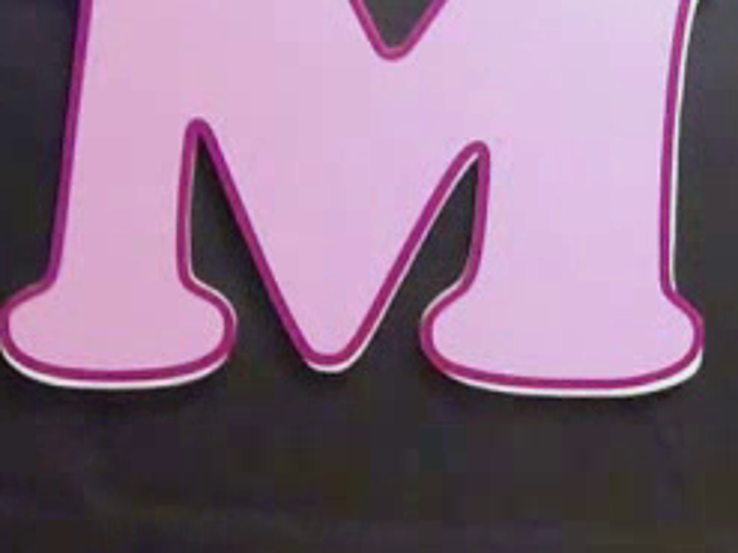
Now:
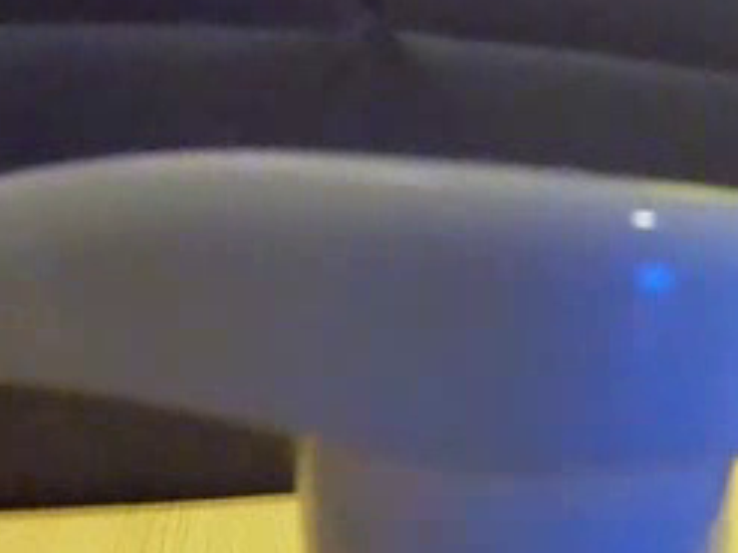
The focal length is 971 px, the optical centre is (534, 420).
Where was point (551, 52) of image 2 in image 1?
out of view
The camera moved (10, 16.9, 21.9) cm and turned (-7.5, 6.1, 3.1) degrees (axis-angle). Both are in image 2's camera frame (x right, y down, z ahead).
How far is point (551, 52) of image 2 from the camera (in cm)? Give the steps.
In image 1: out of view, so can't triangulate
Estimated depth ≈ 38.0 cm
